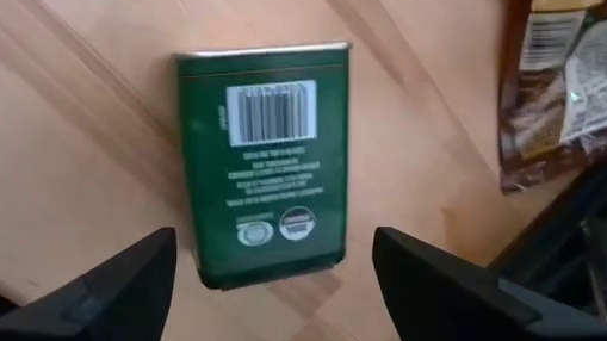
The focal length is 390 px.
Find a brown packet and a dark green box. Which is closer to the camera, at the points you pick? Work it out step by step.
Brown packet: pixel (568, 72), depth: about 16.9 cm
Dark green box: pixel (265, 160), depth: about 12.6 cm
Comparison: 12.6 < 16.9
Answer: dark green box
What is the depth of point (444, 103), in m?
0.17
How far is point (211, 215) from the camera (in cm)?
12.9
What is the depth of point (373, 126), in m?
0.17
